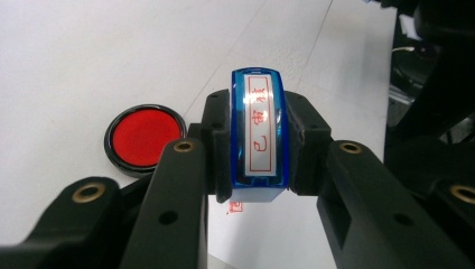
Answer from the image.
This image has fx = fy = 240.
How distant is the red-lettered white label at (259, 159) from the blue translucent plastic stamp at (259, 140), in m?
0.007 metres.
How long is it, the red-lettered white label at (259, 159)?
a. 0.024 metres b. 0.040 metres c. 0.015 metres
b
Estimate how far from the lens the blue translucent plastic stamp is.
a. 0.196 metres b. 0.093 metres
b
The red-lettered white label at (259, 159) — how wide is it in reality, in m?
0.011 metres.
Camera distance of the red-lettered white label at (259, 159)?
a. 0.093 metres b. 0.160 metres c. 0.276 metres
a
